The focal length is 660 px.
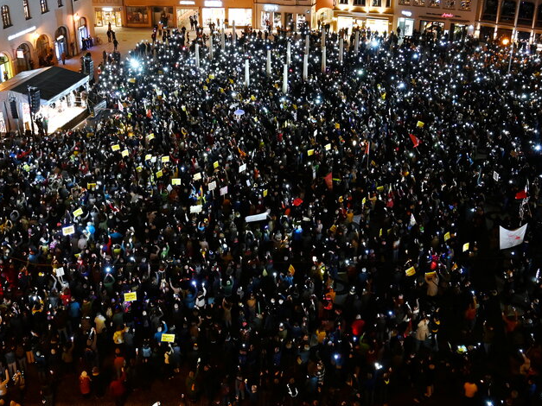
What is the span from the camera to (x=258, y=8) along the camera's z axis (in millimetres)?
62274

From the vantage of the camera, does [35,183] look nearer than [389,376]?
No

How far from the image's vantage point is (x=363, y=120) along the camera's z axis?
32.9 meters

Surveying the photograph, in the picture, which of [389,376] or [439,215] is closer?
[389,376]

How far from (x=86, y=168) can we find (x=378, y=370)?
16.4m

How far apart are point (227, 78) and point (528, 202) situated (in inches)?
783

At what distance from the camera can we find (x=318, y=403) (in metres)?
18.2

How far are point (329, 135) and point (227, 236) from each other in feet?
31.6

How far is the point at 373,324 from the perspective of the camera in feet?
68.8

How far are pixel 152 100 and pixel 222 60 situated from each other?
949cm

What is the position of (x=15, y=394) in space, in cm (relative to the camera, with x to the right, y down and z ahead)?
(-729, 547, 1858)

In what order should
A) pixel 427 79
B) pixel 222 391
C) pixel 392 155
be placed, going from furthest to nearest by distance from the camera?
pixel 427 79 → pixel 392 155 → pixel 222 391

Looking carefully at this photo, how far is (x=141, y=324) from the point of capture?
794 inches

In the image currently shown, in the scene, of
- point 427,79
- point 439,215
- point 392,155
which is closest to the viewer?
point 439,215

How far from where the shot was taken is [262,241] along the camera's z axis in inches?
927

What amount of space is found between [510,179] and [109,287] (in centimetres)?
1704

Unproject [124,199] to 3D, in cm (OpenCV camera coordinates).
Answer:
(-583, -12, 2584)

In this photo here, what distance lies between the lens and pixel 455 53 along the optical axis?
4591cm

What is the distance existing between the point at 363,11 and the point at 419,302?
143 ft

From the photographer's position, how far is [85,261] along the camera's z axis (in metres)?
22.0

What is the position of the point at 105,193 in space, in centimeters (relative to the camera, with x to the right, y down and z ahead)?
(-670, -40, 2637)

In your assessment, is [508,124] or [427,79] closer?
[508,124]

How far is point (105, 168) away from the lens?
2831cm
